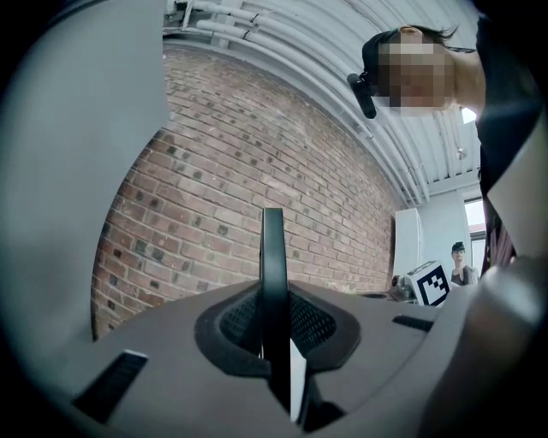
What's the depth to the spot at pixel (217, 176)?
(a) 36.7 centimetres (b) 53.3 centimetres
b
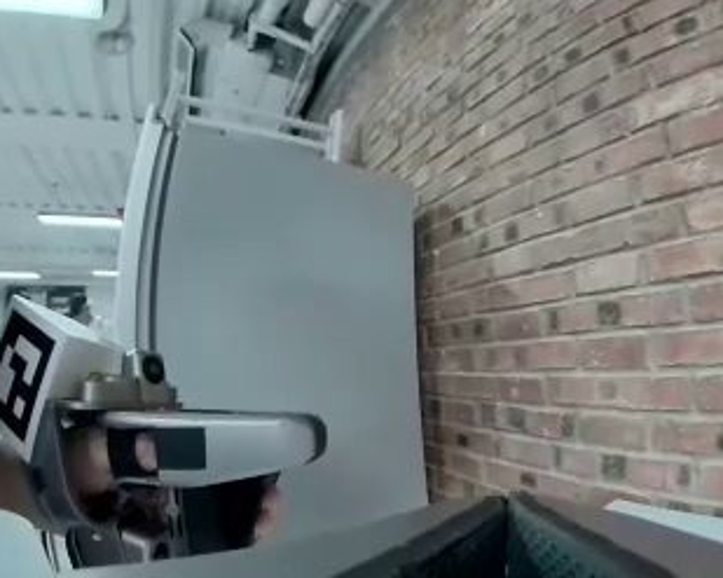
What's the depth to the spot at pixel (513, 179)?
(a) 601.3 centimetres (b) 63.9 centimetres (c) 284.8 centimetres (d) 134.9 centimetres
b
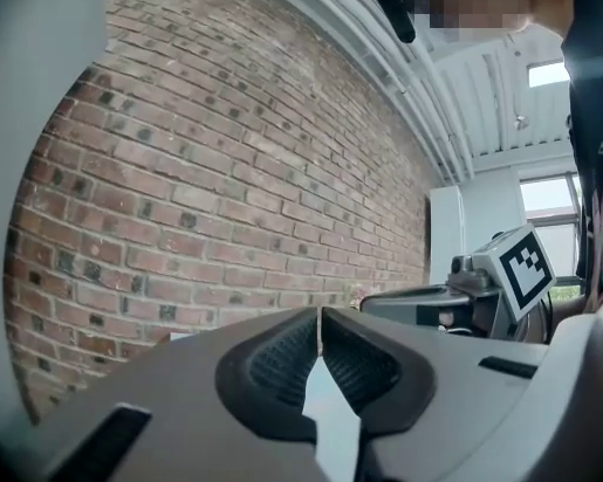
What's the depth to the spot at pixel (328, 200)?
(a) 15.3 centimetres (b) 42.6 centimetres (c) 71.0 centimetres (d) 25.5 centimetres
c
